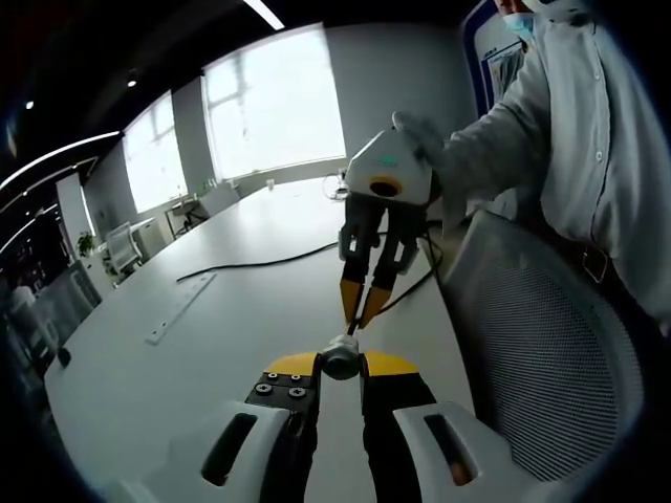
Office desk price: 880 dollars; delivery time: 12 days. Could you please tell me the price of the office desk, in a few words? 880 dollars
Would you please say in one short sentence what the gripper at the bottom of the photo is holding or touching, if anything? It is holding a small, rounded, silvery-grey object between its yellow-tipped jaws.
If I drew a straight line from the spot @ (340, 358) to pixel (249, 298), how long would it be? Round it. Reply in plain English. 40 cm
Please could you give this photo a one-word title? Teamwork
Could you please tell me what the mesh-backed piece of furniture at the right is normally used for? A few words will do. Sitting on
